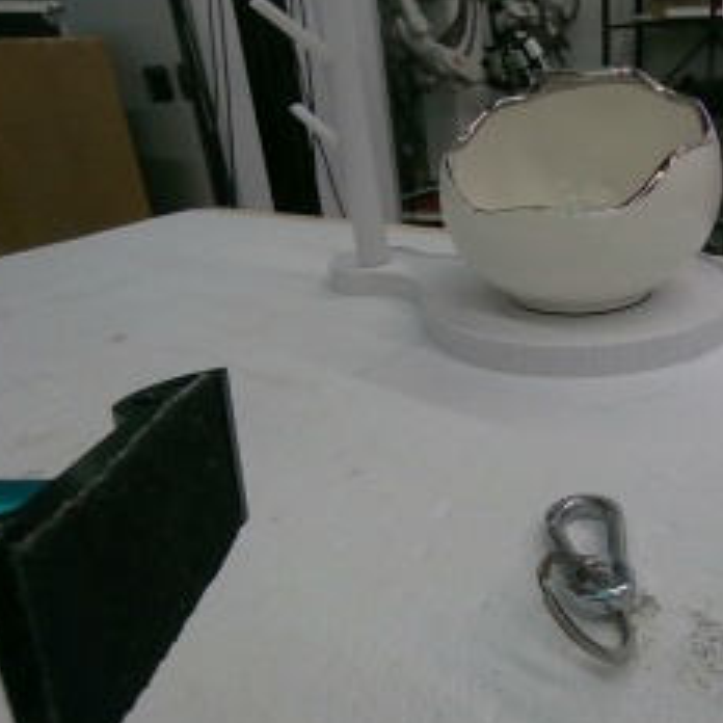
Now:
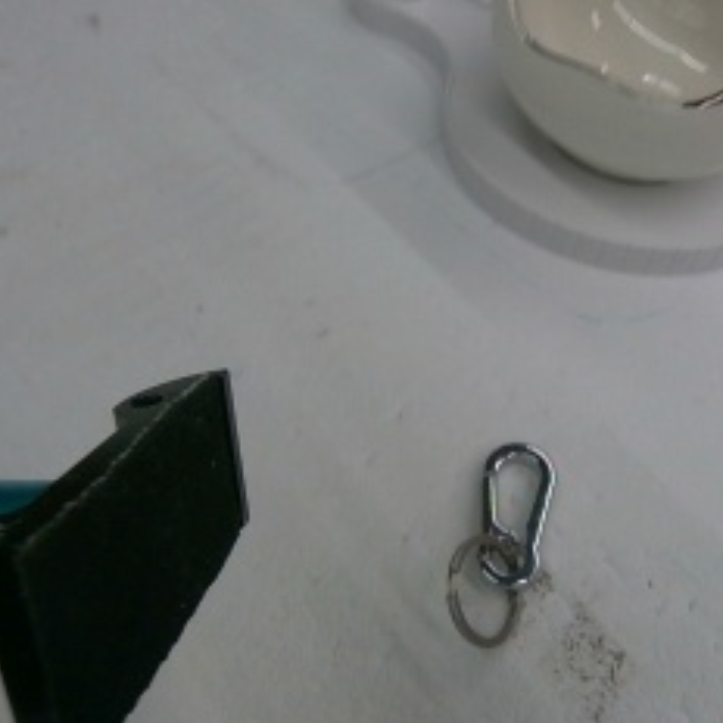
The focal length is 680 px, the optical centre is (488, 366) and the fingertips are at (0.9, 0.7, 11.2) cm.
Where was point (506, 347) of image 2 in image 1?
[534, 442]
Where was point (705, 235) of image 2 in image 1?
[681, 323]
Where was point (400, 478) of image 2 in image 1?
[463, 555]
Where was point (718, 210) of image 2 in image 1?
[682, 313]
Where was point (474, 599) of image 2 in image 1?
[583, 625]
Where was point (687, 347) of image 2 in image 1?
[704, 405]
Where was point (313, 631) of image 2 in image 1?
[405, 708]
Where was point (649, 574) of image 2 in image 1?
out of view
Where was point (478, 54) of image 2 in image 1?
[444, 275]
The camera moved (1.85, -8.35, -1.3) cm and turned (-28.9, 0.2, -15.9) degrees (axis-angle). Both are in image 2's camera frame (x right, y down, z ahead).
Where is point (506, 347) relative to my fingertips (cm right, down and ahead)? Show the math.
Match in image 1: (534, 442)
Lens distortion: small
Corrected for the turn = (534, 442) rotated by (28.9, -0.2, 15.9) degrees = (561, 100)
Disparity in y = 100 - 347 = -247 px
Pixels from centre = 100 - 366 = -266 px
Depth = (focal length * move down - pixels from centre * move ahead) / disparity = (680 * (-8.35) - (-266) * (-1.3)) / (-247) = (-5678 - 345.8) / (-247) = -6023.8 / (-247) = 24.4 cm
Right of the camera = (x - centre x) * depth / focal length = (506 - 488) * 24.4 / 680 = 0.6 cm
Down from the camera = (y - centre y) * depth / focal length = (347 - 366) * 24.4 / 680 = -0.7 cm
Offset = (right, down, depth) - fingertips = (0.6, -0.7, 24.4) - (0.9, 0.7, 11.2) = (-0.3, -1.4, 13.2) cm
Between the fingers? no
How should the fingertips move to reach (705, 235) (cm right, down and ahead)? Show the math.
Match in image 1: (681, 323)
Lens distortion: small
Corrected for the turn = (681, 323) rotated by (28.9, -0.2, 15.9) degrees = (766, 8)
Disparity in y = 8 - 235 = -227 px
Pixels from centre = 8 - 366 = -358 px
Depth = (focal length * move down - pixels from centre * move ahead) / disparity = (680 * (-8.35) - (-358) * (-1.3)) / (-227) = (-5678 - 465.4) / (-227) = -6143.4 / (-227) = 27.1 cm
Right of the camera = (x - centre x) * depth / focal length = (705 - 488) * 27.1 / 680 = 8.6 cm
Down from the camera = (y - centre y) * depth / focal length = (235 - 366) * 27.1 / 680 = -5.2 cm
Offset = (right, down, depth) - fingertips = (8.6, -5.2, 27.1) - (0.9, 0.7, 11.2) = (7.7, -5.9, 15.9) cm
Between the fingers? no
